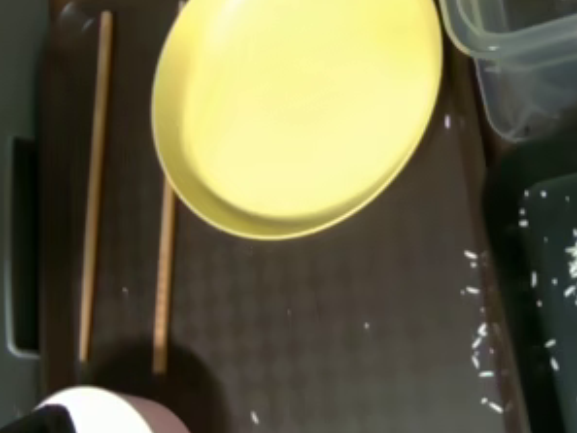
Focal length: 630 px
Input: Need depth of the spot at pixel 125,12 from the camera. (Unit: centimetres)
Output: 45.9 centimetres
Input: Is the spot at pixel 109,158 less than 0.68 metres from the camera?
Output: yes
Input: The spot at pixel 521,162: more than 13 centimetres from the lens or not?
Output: yes
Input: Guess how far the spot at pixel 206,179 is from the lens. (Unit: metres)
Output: 0.395 metres
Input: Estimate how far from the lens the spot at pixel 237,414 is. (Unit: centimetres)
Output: 36.2 centimetres
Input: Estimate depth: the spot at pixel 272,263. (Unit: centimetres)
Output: 36.7 centimetres
